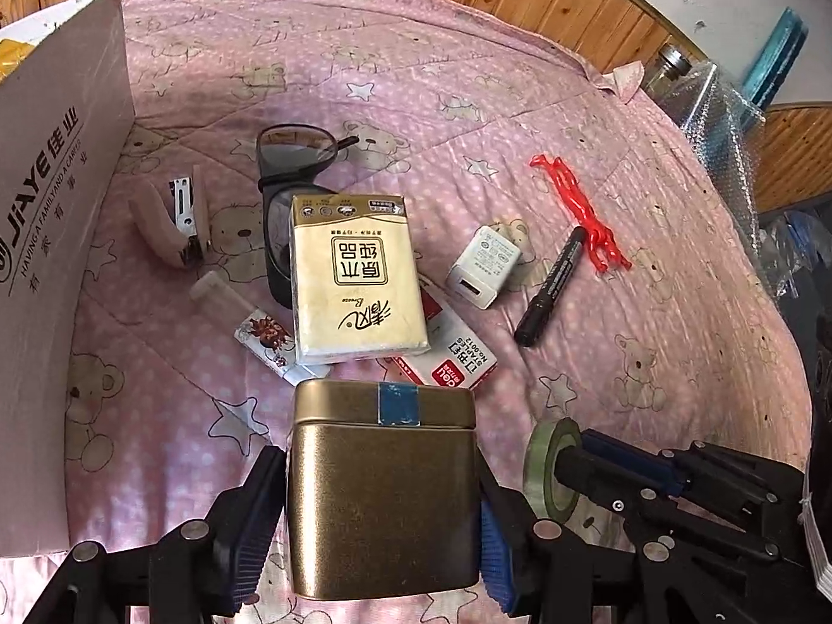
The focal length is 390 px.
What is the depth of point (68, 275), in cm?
15.6
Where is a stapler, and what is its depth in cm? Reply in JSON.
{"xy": [174, 222], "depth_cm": 18.1}
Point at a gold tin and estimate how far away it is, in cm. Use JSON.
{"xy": [383, 494], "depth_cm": 8.4}
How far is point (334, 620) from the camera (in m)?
0.140
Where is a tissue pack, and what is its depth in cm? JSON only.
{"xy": [354, 280], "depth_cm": 16.1}
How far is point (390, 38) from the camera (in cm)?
36.4
